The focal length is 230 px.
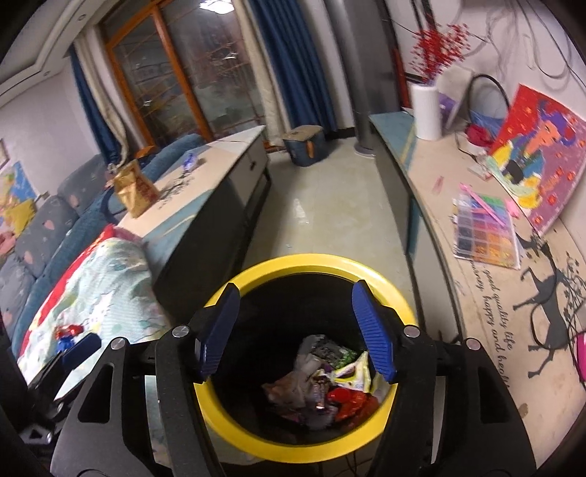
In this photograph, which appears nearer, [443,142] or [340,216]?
[443,142]

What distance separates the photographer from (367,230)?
1.034m

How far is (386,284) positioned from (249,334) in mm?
216

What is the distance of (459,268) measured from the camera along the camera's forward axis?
304mm

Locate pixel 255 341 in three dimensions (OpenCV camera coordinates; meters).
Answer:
(-0.060, 0.174, 0.333)

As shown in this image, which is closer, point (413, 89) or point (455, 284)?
point (455, 284)

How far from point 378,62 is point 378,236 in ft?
3.834

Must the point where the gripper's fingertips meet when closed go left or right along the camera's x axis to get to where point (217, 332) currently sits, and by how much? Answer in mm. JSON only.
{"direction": "left", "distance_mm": 32}

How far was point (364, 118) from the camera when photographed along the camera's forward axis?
1.394 meters

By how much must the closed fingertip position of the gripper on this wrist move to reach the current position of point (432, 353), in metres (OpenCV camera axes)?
(0.047, 0.005, -0.071)

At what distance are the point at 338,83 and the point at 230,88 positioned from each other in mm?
1089

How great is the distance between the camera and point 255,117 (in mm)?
2098

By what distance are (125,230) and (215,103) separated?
6.425 ft

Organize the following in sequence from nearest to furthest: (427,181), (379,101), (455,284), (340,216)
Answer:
(455,284) < (427,181) < (340,216) < (379,101)

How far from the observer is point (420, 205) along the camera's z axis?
445 mm

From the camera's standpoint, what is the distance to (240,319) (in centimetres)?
30.6

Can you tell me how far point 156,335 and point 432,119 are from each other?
2.964ft

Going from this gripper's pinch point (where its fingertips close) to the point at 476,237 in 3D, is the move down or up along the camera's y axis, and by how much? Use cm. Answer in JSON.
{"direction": "up", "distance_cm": 2.9}

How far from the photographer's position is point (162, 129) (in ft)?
7.221

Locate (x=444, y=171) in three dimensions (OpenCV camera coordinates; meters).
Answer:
(0.410, -0.167, 0.493)

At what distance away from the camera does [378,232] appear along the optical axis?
1.001 metres

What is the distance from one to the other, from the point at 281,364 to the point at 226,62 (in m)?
2.419

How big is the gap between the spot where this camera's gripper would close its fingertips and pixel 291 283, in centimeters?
20.4

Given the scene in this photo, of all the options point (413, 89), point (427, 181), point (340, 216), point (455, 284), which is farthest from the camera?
point (340, 216)

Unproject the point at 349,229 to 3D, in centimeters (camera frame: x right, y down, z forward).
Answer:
(27.6, -2.1, 107.3)

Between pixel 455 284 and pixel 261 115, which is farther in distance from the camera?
pixel 261 115

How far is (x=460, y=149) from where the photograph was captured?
0.544 meters
